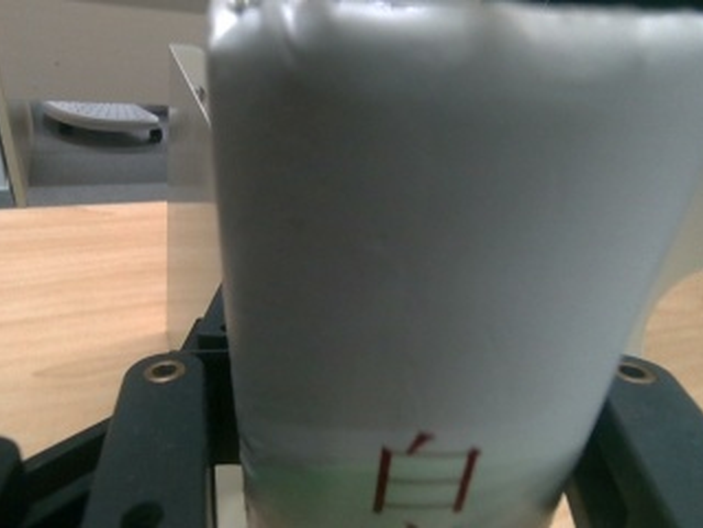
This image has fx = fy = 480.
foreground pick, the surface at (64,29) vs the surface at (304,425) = surface at (304,425)
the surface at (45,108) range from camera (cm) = 163
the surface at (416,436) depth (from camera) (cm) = 6
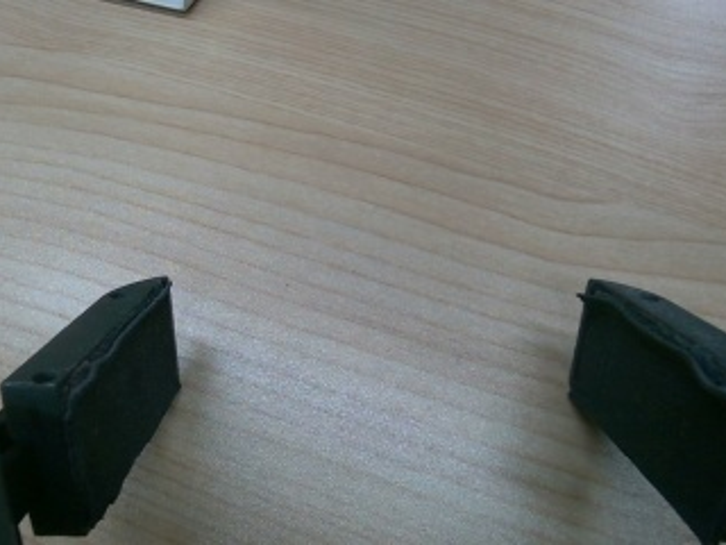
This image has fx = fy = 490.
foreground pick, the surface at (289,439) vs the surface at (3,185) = surface at (289,439)
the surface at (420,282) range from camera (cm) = 11
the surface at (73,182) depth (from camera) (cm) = 12
